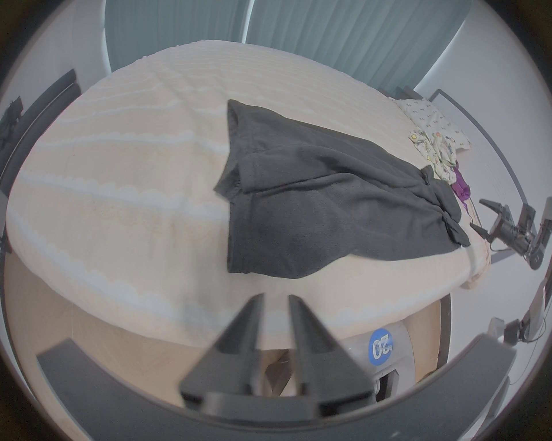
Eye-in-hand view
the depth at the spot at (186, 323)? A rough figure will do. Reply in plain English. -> 3 inches or so.
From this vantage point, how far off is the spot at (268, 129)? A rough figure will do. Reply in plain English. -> 5 inches or so.
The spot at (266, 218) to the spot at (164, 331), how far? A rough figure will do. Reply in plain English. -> I get 4 inches.
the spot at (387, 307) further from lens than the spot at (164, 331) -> Yes.
